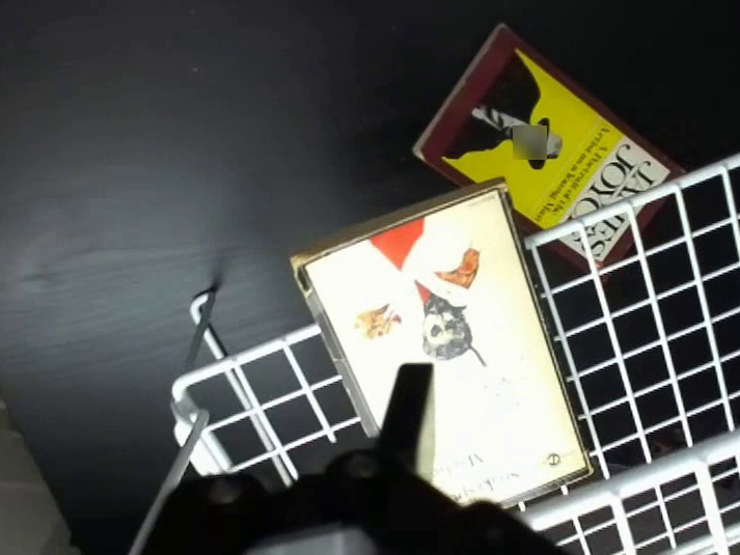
Hey, which is nearer the camera, pixel [416, 130] or the bottom-rack book at pixel [489, 379]? Answer: bottom-rack book at pixel [489, 379]
Which is farther out, pixel [459, 399] or pixel [164, 268]? Answer: pixel [164, 268]
Pixel [171, 321] is how far from the camera? [cm] Leave out the unit. Answer: 58.6
I want to know how far pixel [700, 50] is from the camera. [cm] Leave out the unit. Answer: 53.1
